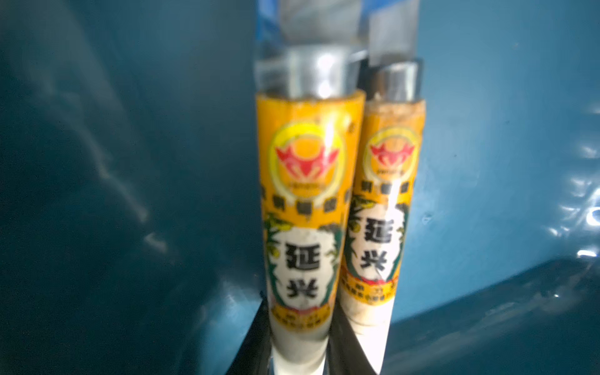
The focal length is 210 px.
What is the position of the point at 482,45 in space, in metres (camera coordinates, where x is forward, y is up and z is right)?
(0.070, 0.044, 0.061)

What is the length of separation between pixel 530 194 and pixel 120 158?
0.560ft

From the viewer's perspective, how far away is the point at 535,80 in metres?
0.079

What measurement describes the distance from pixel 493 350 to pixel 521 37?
0.511ft

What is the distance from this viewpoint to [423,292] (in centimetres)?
11.9

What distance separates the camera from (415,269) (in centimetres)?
10.9

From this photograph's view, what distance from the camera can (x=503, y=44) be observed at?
0.234 ft

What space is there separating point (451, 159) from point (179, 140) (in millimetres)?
100

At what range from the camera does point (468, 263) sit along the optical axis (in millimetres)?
115

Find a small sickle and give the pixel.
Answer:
[305, 202]

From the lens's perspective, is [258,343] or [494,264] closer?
[258,343]

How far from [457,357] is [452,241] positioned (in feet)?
0.254

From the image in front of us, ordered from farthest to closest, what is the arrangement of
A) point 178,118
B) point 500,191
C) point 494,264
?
point 494,264 > point 500,191 > point 178,118

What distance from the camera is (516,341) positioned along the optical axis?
0.414 feet

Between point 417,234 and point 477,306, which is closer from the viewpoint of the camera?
point 417,234

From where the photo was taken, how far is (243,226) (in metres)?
0.081

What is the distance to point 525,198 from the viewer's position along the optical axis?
0.102 m

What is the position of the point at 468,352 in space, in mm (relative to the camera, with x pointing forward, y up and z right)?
(128, -94, 103)
